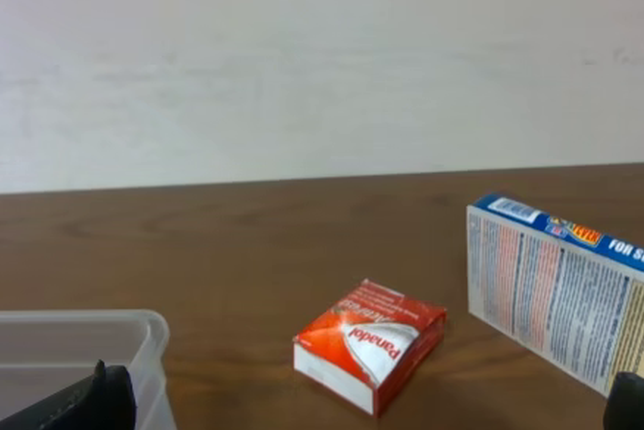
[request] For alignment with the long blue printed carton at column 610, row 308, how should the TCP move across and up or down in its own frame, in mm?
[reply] 136 mm to the right, then 79 mm down
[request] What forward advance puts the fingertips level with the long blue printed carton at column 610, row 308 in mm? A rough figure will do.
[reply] 156 mm
